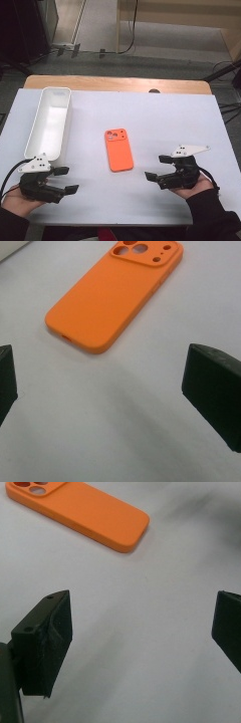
The distance from the camera to the case at (116, 290) is 21 centimeters.
The distance from the camera to pixel (173, 396) is 16 centimeters.
The distance from the camera to pixel (78, 285) is 22 centimeters.
The distance from the camera to pixel (230, 417) is 8 centimeters.
